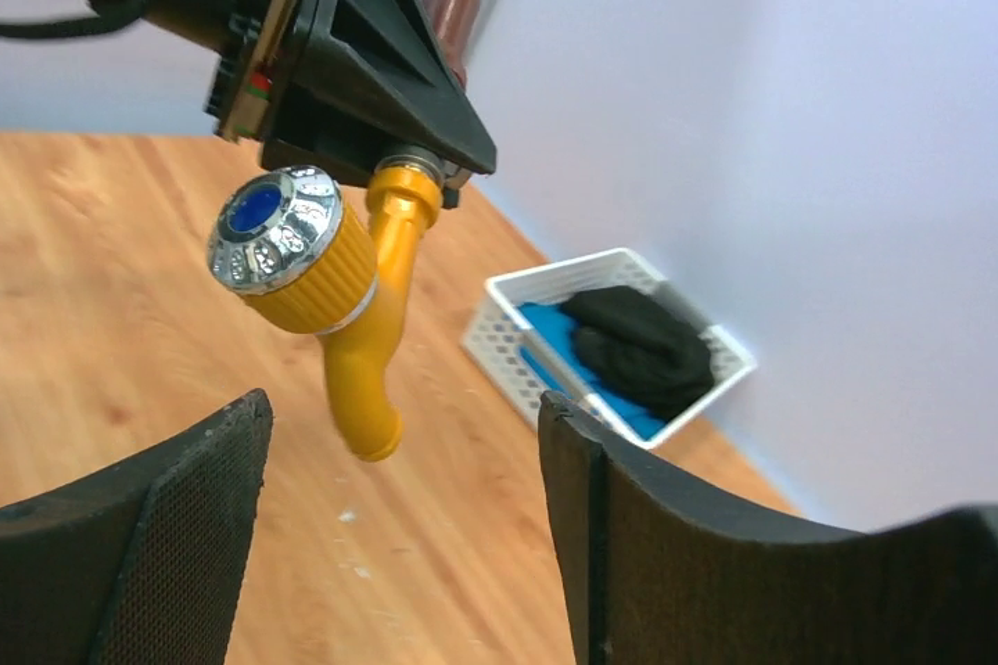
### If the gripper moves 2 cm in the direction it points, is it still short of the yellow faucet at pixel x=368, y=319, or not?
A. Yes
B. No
A

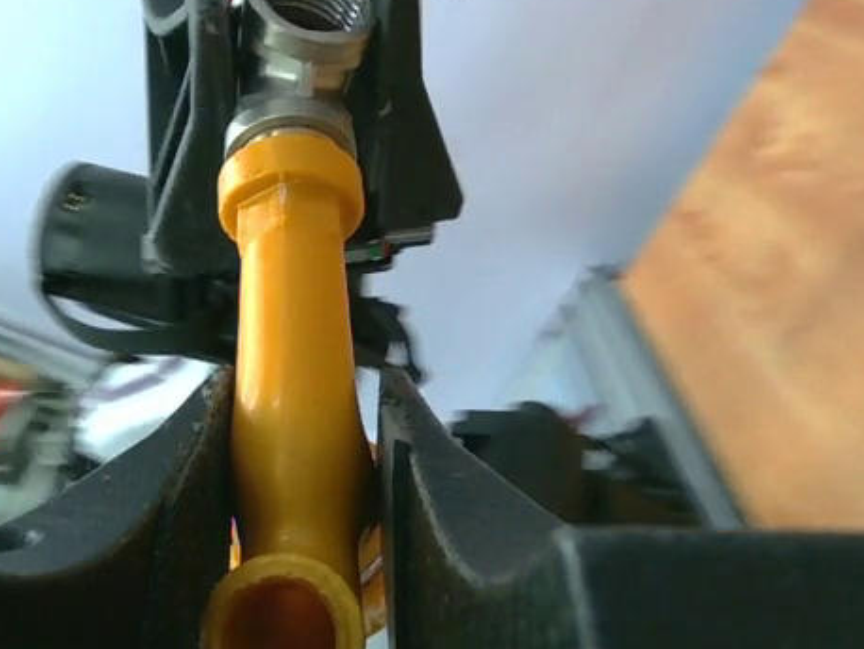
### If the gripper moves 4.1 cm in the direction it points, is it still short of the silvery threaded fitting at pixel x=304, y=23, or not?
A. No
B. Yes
B

